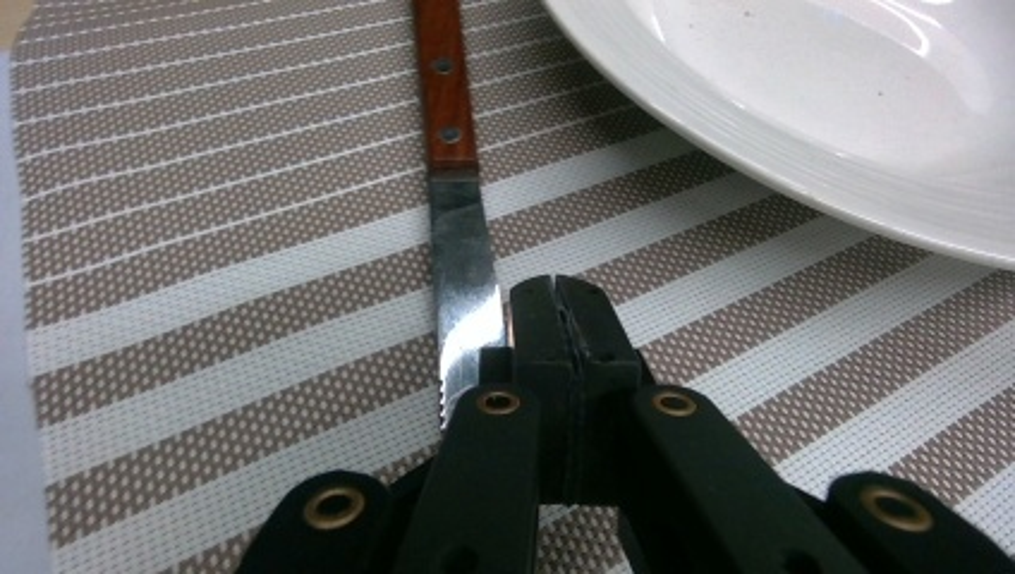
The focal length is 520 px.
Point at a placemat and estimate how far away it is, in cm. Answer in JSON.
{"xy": [231, 309], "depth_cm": 11.1}
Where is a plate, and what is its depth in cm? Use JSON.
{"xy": [843, 96], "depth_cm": 15.7}
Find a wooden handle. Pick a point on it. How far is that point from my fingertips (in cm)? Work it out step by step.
Where the fingertips would meet: pixel (554, 316), depth ≈ 11.2 cm
Wooden handle: pixel (448, 130), depth ≈ 13.5 cm
Ahead = object depth - fingertip depth = 13.5 - 11.2 = 2.3 cm
Right of the fingertips ≈ -2.5 cm
Down from the fingertips ≈ -4.7 cm
Distance = sqrt(ahead^2 + right^2 + down^2) = sqrt(2.3^2 + (-2.5)^2 + (-4.7)^2) = 5.8 cm
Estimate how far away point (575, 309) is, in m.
0.088
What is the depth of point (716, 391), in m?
0.111
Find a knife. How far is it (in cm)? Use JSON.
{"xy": [468, 292], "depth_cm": 9.9}
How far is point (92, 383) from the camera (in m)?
0.101
